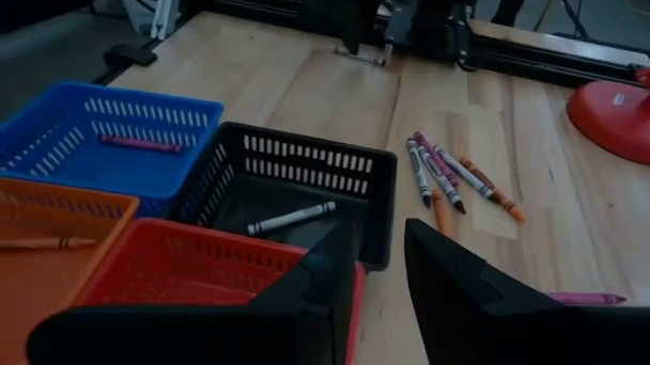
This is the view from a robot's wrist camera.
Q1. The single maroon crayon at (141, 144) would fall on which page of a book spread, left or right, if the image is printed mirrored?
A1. right

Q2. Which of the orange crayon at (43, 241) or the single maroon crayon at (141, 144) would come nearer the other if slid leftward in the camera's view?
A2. the single maroon crayon

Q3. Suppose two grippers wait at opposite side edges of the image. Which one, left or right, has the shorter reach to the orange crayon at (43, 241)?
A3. left

